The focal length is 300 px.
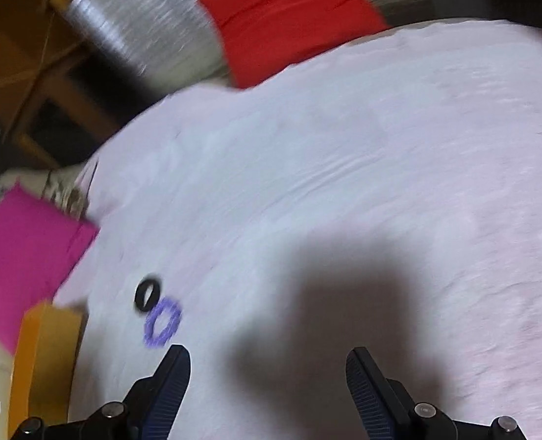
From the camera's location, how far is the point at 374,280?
17.7cm

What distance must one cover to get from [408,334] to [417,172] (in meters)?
0.124

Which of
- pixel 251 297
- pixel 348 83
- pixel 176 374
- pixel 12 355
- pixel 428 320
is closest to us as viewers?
pixel 176 374

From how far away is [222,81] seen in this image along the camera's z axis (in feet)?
2.390

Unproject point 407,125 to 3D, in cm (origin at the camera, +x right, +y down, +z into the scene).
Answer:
(12.5, -9.2, 25.1)

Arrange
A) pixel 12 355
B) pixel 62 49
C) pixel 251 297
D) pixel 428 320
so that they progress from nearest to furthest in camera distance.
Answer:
pixel 428 320
pixel 251 297
pixel 12 355
pixel 62 49

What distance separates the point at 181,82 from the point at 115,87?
0.247 meters

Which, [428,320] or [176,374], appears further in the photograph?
[428,320]

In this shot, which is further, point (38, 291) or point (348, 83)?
point (38, 291)

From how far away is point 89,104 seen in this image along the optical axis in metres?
0.832

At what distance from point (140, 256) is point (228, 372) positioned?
0.239 metres

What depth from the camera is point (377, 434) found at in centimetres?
6.8

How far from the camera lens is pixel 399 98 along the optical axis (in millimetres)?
285

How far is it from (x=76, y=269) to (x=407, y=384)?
25.30 inches

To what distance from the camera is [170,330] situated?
25.3 centimetres

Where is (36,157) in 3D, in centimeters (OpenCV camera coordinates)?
(-93.8, -30.2, 93.6)

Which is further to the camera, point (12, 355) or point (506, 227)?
point (12, 355)

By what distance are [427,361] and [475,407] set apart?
38mm

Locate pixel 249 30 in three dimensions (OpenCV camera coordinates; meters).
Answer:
(-0.050, -0.493, 0.662)

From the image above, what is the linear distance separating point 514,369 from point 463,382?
0.098 ft

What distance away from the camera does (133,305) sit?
1.041 feet

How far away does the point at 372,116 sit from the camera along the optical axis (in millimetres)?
285

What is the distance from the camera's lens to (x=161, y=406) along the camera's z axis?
7.3 cm
